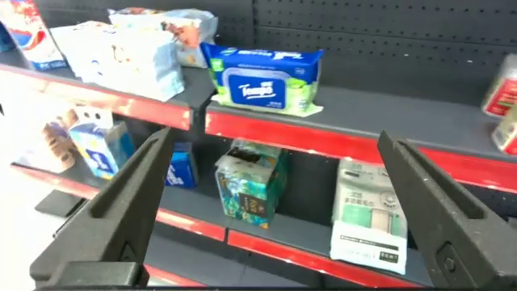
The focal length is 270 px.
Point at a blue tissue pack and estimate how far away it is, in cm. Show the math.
Pixel: (266, 77)
Endpoints: (212, 78), (317, 83)
Apparent span = sqrt((317 - 212)^2 + (83 - 78)^2) = 105 px
Physical span: about 16.8 cm
Depth = focal length * physical span / apparent span = 270 * 16.8 / 105 = 43.2 cm
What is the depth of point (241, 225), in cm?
71.4
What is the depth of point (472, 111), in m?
0.446
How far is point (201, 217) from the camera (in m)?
0.731
